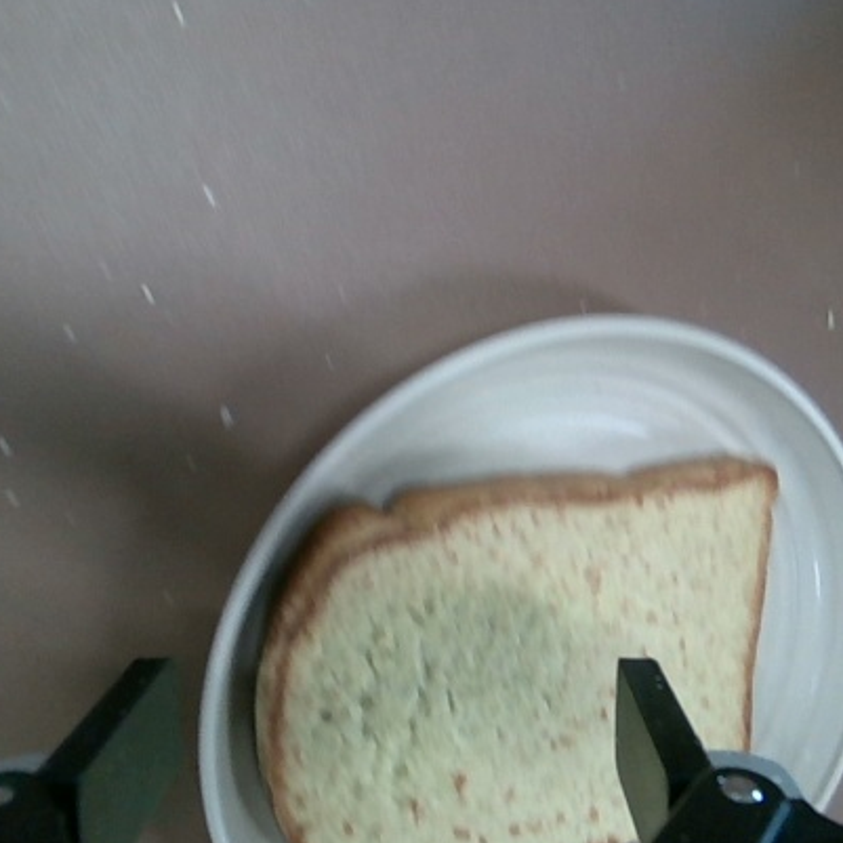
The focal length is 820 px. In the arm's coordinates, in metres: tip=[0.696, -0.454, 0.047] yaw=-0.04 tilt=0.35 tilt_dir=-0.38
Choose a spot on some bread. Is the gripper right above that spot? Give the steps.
Bread: at (453, 627)
Spot straight below the gripper: (358, 602)
Gap right in the picture ≈ 0.023 m
Gap up in the picture ≈ -0.011 m
Picture right, in the arm's axes = (cos(yaw), sin(yaw)) = (cos(-0.04), sin(-0.04)) = (0.999, -0.040)
Picture up, in the arm's axes = (-sin(yaw), cos(yaw)) = (0.040, 0.999)
Move = gap right × picture right + gap up × picture up = 0.023 × (0.999, -0.040) + (-0.011) × (0.040, 0.999) = (0.023, -0.012) m
Goal = tip + move = (0.696, -0.454) + (0.023, -0.012) = (0.719, -0.466) m
Distance to move = √(0.023² + (-0.012)²) = 0.026 m
Lined up (within 0.02 m)? 0.026 ≥ 0.02, so no
